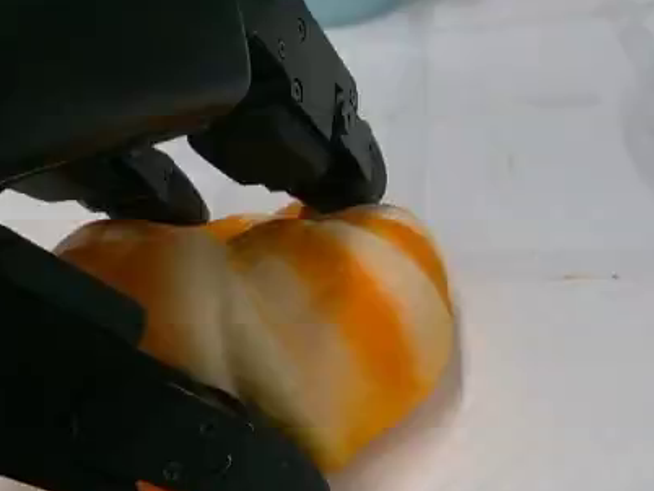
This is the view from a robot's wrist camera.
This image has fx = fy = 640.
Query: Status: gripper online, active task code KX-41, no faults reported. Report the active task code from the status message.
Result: KX-41
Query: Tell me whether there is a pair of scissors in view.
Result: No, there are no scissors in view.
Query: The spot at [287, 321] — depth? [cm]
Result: 12.4cm
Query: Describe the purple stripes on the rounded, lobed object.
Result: The stripes are orange, not purple.
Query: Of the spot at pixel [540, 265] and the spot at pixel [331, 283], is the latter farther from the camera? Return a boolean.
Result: false
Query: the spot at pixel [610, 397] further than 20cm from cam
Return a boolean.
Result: false
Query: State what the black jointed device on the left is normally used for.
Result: It is a gripper, normally used for grasping and holding objects.
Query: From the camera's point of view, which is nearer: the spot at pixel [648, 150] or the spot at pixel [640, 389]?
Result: the spot at pixel [640, 389]
